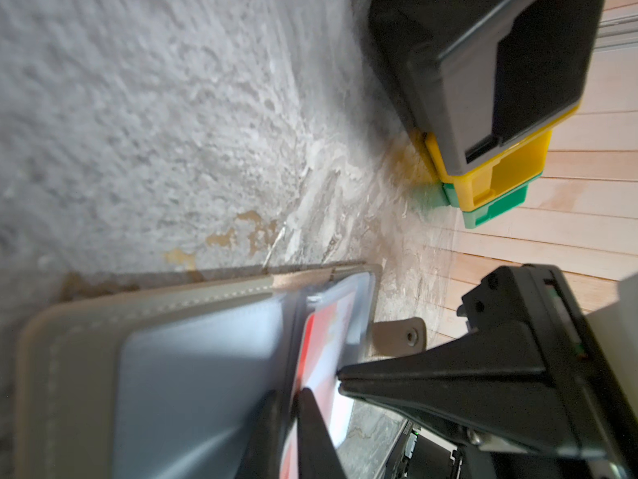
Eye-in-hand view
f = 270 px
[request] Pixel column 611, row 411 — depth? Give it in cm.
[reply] 11.4
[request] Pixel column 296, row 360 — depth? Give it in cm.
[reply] 9.7
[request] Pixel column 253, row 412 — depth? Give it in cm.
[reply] 8.2
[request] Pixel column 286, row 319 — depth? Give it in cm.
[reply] 9.2
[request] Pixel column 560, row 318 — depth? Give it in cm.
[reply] 13.1
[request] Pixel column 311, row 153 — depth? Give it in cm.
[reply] 9.8
